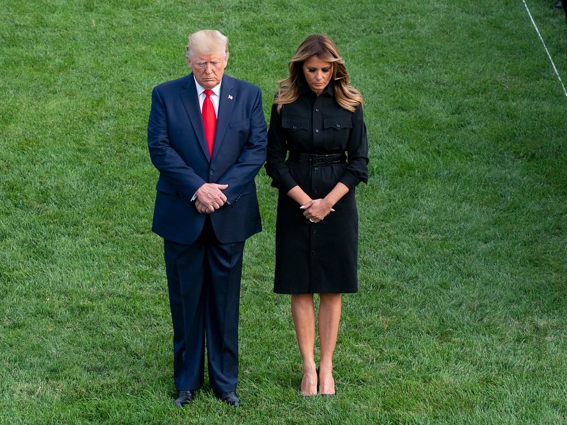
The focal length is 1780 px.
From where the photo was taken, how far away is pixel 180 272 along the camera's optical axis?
1057 centimetres

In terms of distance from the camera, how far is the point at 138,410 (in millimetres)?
10807

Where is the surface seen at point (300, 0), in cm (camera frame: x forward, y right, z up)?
(2789, 26, 332)

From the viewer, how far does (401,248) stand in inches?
621

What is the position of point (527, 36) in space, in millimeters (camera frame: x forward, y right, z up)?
(25634, 3500, 2529)

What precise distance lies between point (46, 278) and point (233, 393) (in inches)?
161

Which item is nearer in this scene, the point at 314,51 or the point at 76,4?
the point at 314,51

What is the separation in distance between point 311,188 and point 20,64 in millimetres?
13230

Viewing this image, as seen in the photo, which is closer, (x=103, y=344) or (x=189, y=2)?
(x=103, y=344)

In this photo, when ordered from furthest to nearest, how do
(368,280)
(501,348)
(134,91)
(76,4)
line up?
(76,4), (134,91), (368,280), (501,348)

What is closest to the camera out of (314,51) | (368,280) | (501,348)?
(314,51)

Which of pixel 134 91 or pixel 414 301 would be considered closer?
pixel 414 301

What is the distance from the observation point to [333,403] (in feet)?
35.6

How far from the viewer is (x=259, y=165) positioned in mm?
10382

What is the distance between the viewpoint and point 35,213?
1700 cm

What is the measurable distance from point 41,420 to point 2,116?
34.9 feet

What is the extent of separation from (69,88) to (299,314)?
457 inches

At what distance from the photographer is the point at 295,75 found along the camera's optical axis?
10.6m

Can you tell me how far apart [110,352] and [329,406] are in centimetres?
227

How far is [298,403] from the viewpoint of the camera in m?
10.9

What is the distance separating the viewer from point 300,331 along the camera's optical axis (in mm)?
11149

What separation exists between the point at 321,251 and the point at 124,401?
1.53m

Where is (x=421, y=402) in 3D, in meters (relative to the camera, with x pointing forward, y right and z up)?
(10.76, 0.83, -1.15)
